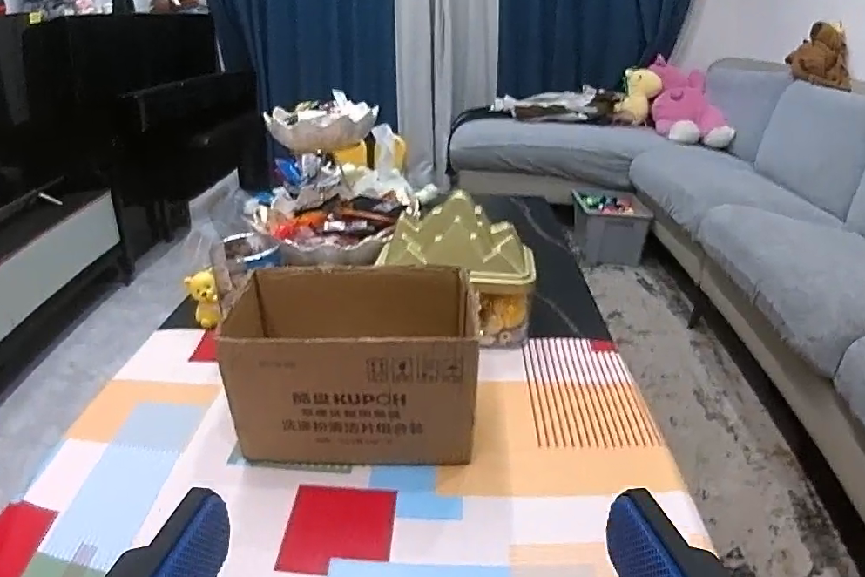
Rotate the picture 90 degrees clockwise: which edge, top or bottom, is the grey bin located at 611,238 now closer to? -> bottom
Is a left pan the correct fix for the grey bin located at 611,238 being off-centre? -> no
